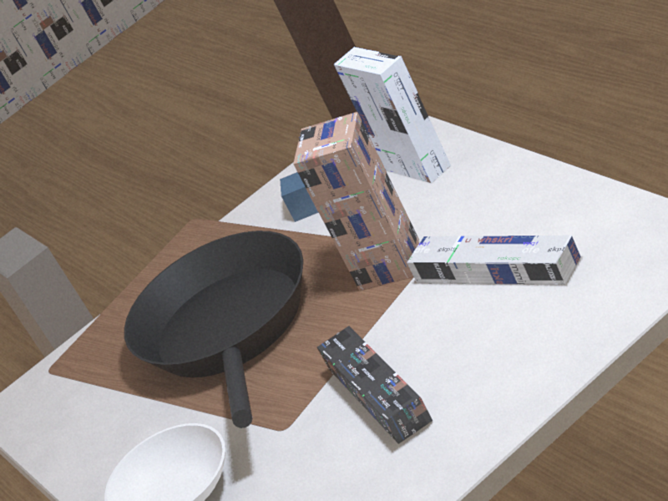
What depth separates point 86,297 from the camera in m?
3.977

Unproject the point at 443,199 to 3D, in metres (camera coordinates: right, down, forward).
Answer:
(0.135, -0.063, 2.081)

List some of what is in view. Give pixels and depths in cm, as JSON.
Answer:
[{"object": "box", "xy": [494, 260], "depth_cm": 188.0}]

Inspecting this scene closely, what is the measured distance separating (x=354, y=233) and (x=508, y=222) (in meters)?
0.186

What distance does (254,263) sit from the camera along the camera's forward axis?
212.1cm

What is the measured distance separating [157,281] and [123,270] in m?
1.902

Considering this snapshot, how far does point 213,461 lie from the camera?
1840mm

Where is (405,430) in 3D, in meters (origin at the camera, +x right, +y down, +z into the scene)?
(0.074, 0.186, 1.749)

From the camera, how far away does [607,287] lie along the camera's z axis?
1815 mm

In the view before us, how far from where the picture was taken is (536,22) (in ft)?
13.525

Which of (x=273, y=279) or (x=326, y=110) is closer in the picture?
(x=273, y=279)

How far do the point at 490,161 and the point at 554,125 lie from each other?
1.659m

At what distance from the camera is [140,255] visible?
402.9 cm

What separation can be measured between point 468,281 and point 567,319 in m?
0.158

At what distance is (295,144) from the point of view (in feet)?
13.583

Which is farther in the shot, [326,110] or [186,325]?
[326,110]

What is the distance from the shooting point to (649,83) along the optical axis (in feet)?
12.150

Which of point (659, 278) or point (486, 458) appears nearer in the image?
point (486, 458)
